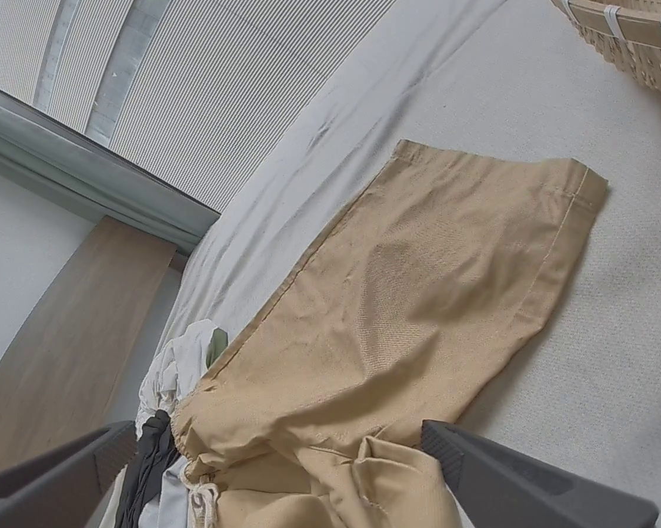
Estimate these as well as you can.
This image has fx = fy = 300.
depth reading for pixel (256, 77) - 102.3cm
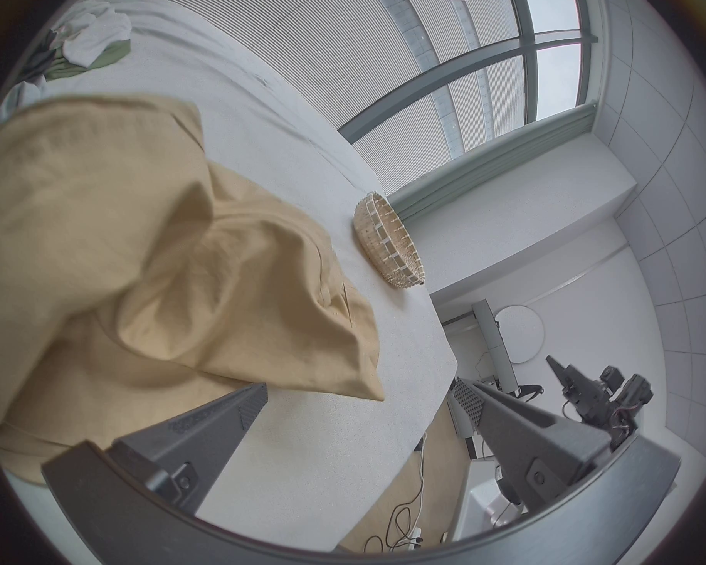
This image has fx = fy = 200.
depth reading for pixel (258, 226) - 11.3cm
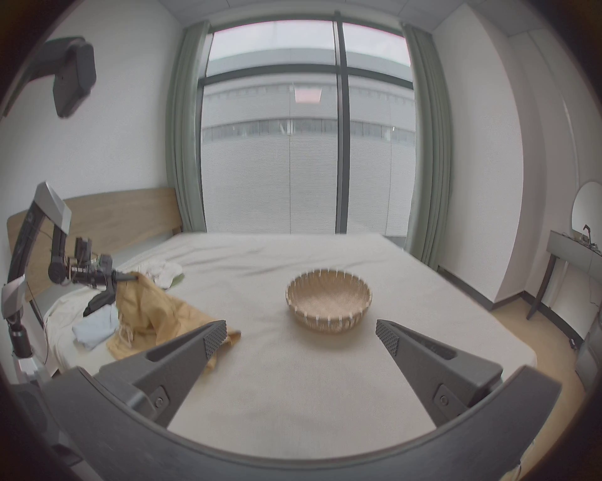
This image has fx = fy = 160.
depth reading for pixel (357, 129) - 123.0cm
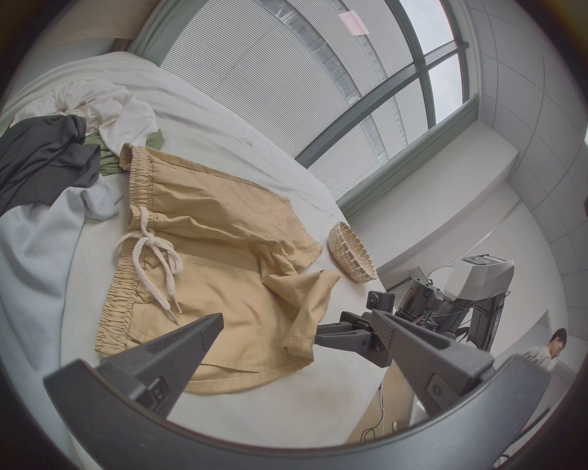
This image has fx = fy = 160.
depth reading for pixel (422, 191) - 156.0cm
